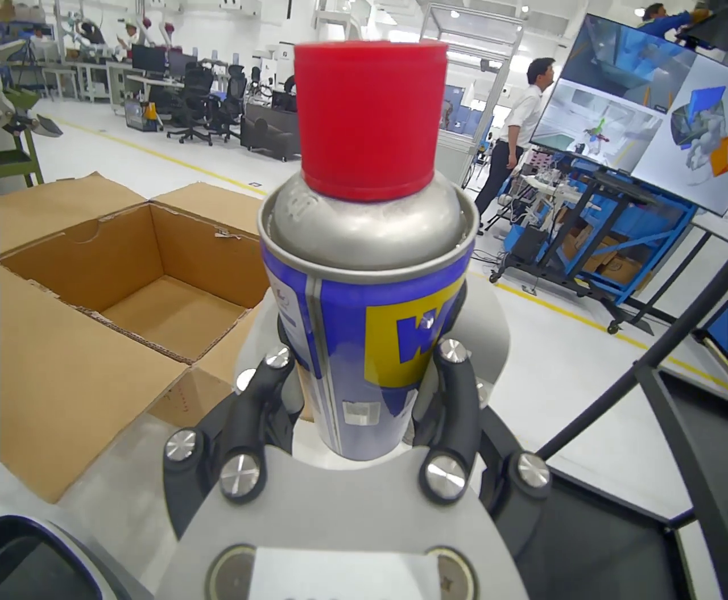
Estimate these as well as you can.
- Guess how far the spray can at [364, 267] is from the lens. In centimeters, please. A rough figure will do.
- Maybe 7 cm.
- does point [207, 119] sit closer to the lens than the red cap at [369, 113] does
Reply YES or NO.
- NO
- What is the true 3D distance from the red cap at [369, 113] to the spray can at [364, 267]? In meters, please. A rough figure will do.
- Close to 0.03 m.
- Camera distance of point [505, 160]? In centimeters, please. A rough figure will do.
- Estimated at 282 cm.
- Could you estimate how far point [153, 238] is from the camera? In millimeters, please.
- It's roughly 483 mm from the lens.
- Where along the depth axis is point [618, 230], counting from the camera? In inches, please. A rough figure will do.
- Close to 89 in.
